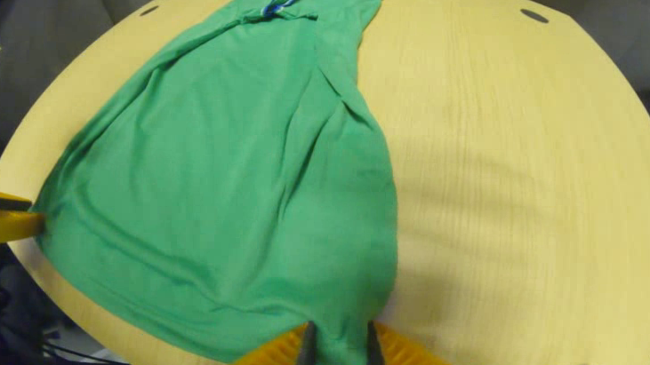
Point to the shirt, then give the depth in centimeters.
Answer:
(236,163), 18.1 centimeters

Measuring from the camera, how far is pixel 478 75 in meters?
0.212

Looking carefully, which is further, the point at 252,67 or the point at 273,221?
the point at 252,67

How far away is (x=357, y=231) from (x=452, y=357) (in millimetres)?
95

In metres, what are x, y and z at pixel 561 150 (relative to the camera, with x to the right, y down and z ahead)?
(0.183, -0.034, 0.165)

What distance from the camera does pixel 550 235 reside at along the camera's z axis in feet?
0.443

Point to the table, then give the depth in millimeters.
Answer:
(529, 172), 159 millimeters

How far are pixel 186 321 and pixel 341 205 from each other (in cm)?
12.2

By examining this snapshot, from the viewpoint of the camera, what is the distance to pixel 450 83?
0.207 metres

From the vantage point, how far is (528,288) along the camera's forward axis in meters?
0.122

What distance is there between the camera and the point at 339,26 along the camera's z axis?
0.848ft

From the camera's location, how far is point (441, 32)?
0.833ft

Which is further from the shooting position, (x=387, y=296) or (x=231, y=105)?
(x=231, y=105)

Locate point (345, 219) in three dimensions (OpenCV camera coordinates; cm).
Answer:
(1.1, 2.3, 15.6)

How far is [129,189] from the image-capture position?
182 millimetres

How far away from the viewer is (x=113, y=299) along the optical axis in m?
0.142

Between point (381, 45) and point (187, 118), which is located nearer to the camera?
point (187, 118)

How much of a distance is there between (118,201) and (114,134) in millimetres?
90

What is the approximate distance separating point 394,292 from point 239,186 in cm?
11.5
